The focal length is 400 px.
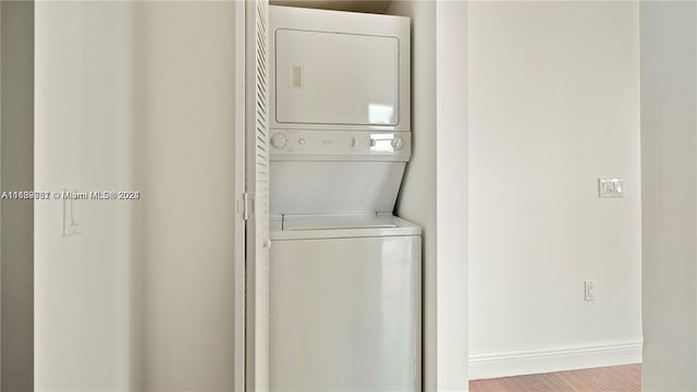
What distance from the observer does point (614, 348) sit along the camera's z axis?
2.52m

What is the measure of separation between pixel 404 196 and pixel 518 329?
1086 mm

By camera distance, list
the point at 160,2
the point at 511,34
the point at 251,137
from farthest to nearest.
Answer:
the point at 511,34
the point at 160,2
the point at 251,137

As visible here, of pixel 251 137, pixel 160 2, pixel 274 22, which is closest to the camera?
pixel 251 137

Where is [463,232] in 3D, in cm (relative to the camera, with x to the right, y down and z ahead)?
(49, 15, 171)

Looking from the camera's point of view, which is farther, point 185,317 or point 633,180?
point 633,180

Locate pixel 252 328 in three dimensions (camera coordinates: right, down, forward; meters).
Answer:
(-0.27, 0.36, 1.11)

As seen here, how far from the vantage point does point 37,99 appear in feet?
2.29

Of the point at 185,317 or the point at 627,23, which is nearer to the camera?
the point at 185,317

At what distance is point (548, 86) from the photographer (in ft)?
7.82

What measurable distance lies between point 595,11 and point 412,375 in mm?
2369

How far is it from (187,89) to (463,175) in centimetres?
113

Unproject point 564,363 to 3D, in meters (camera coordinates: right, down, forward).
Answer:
(1.32, 1.02, 2.44)

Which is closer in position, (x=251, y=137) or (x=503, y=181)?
(x=251, y=137)

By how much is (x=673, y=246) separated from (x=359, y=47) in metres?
1.79

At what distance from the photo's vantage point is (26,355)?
2.09ft

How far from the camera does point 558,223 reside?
7.94ft

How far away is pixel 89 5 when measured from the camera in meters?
1.01

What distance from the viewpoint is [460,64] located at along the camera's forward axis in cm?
169

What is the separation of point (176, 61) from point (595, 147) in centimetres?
236

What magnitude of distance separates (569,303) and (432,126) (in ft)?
5.07

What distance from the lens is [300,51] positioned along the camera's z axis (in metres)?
1.96

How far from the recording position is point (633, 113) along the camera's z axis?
2.51 m
